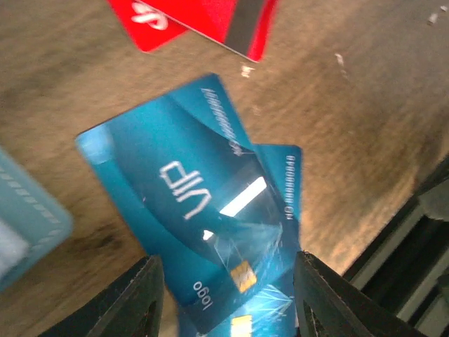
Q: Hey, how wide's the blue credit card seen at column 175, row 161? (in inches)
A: About 2.1 in.
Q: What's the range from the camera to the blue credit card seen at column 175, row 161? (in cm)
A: It's 9.7 cm away.
